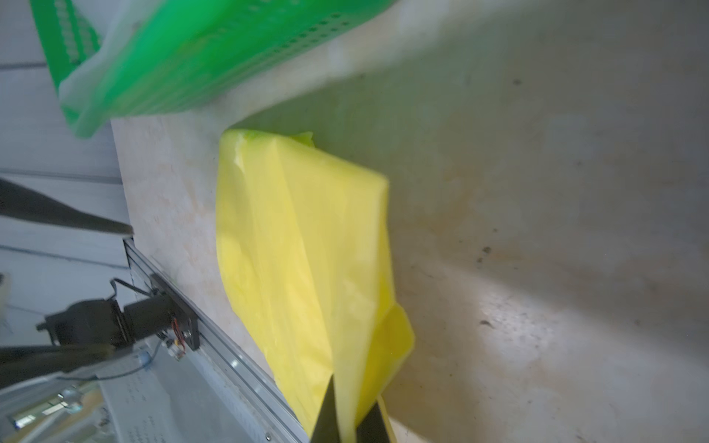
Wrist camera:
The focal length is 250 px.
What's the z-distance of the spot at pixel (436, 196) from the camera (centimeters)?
12.9 centimeters
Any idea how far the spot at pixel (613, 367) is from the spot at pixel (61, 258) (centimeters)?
84.8 centimeters
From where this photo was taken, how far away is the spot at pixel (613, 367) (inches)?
3.9 inches
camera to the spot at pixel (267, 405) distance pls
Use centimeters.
31.6 centimeters
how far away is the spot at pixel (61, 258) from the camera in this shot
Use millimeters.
534 millimeters
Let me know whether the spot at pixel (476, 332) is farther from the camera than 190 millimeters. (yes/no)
No
